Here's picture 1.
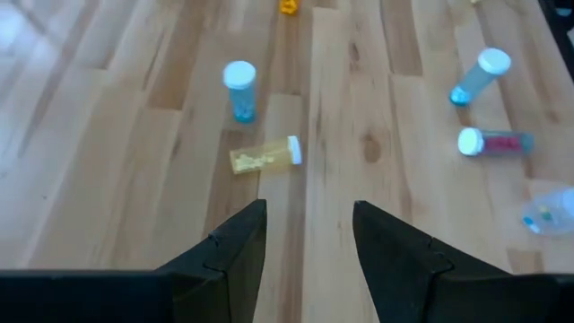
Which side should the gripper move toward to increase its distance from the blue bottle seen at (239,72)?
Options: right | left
right
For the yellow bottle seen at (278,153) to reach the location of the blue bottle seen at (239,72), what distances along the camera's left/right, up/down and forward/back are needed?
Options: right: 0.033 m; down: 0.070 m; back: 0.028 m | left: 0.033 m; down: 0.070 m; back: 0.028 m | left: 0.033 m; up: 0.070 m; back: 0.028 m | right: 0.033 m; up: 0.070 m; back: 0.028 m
left: 0.033 m; up: 0.070 m; back: 0.028 m
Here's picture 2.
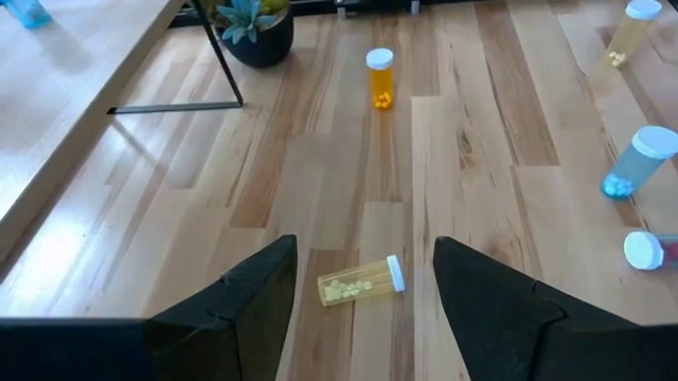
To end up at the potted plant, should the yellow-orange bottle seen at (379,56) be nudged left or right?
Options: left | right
left
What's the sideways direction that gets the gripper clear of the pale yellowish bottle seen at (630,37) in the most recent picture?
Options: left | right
left
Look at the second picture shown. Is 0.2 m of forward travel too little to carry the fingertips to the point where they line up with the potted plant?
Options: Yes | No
Yes
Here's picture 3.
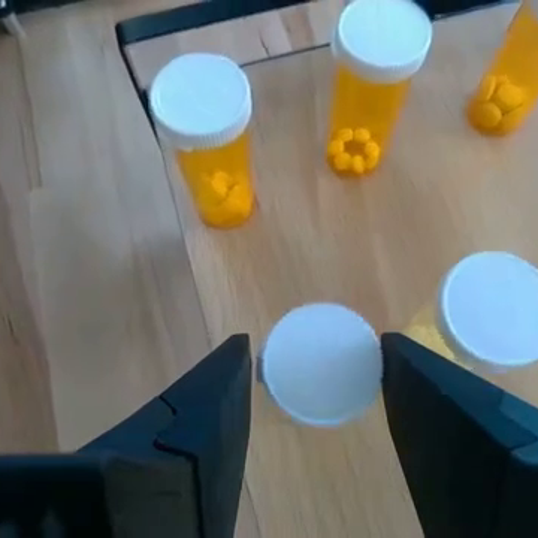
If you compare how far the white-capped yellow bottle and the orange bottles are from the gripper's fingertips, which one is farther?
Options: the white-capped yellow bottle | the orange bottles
the orange bottles
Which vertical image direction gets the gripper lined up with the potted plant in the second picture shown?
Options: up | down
up
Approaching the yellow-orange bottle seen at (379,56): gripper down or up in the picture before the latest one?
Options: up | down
up
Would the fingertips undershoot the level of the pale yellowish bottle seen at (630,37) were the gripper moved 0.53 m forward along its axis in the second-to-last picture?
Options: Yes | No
No
